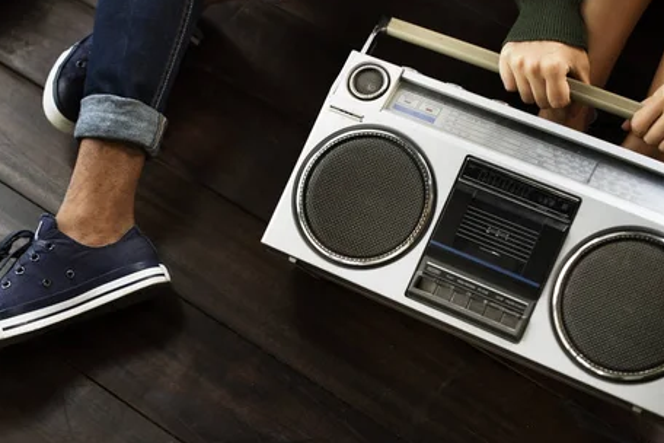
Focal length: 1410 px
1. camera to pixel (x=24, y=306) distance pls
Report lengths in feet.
5.1ft
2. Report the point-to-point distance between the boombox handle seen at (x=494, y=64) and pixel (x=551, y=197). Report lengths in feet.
0.6ft
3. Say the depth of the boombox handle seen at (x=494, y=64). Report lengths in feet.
4.9ft
